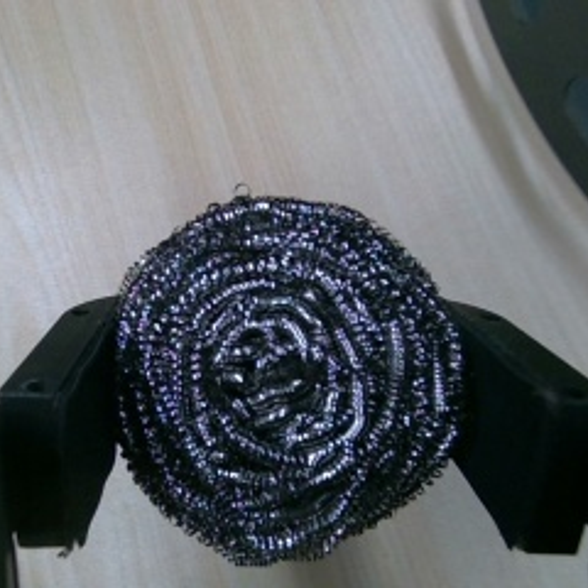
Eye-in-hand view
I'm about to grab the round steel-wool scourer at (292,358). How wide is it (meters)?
approximately 0.05 m
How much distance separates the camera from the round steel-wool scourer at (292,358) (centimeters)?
approximately 7 cm
